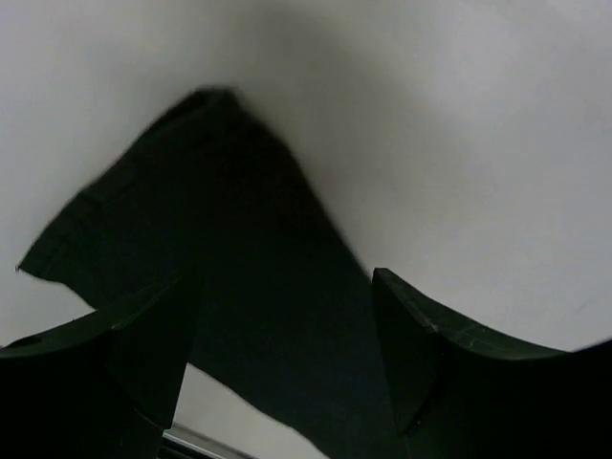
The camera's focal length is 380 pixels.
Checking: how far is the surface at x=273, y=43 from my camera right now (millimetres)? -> The surface at x=273, y=43 appears at a camera distance of 155 mm.
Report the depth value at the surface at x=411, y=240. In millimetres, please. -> The range from the camera to the surface at x=411, y=240 is 204 mm.
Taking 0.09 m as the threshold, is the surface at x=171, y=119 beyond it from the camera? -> Yes
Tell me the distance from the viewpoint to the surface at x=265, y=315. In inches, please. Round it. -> From the viewpoint of this photo, the surface at x=265, y=315 is 10 in away.
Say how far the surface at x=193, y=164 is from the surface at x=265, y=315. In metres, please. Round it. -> The Euclidean distance from the surface at x=193, y=164 to the surface at x=265, y=315 measures 0.12 m.
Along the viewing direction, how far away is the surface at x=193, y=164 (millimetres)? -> The camera sees the surface at x=193, y=164 at a depth of 199 mm.
